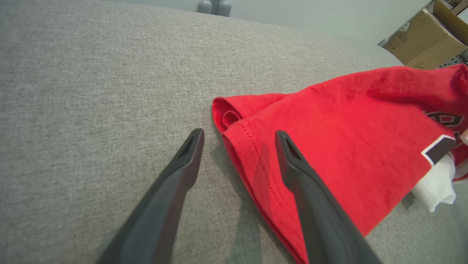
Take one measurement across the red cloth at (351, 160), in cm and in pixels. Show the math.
Physical span ≈ 13.5 cm
Edges: (337, 77), (365, 235)
Apparent span = √((365 - 337)² + (235 - 77)²) = 160 px
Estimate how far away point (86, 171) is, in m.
0.09
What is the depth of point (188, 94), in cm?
13.7
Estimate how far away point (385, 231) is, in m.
0.14
